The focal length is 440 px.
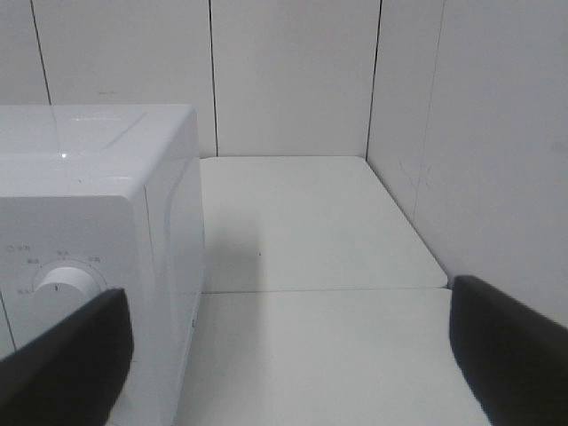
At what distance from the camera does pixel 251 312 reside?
0.485 m

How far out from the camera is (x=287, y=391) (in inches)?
15.27

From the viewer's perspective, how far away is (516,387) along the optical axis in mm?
92

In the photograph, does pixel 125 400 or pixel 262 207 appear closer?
pixel 125 400

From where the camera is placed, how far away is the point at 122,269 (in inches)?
10.73

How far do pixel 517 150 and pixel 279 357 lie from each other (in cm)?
30.0

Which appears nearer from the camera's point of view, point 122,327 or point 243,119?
point 122,327

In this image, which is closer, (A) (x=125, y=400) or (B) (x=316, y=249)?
(A) (x=125, y=400)

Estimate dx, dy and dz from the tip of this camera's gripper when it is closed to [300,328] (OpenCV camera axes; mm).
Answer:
(17, 106, 341)

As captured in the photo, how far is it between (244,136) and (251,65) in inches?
5.60

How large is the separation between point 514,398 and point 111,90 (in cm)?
85.8

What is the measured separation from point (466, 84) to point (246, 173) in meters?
0.450

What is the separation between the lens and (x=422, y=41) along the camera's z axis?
2.126 feet

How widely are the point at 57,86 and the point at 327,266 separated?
605 millimetres

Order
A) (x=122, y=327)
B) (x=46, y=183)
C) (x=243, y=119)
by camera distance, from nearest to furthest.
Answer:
(x=122, y=327) → (x=46, y=183) → (x=243, y=119)

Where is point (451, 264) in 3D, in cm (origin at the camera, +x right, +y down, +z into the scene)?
(20.9, 8.3, 55.6)

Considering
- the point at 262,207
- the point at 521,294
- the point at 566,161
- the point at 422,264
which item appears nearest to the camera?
the point at 566,161

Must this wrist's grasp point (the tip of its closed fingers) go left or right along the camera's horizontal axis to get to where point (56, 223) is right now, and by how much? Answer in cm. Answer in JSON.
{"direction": "left", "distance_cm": 13.0}

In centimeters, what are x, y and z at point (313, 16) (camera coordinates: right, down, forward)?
(5.5, -33.0, 81.6)

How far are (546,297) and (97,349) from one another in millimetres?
395

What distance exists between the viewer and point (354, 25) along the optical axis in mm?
828

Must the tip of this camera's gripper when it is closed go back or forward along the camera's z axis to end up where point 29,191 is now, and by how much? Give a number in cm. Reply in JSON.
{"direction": "forward", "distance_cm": 13.4}

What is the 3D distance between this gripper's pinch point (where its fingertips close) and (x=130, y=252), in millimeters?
176

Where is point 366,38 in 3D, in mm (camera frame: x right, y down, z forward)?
(155, -298, 839)

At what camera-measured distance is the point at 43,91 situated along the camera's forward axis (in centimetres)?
81.6

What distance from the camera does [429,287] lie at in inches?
20.94

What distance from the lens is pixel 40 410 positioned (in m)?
0.078
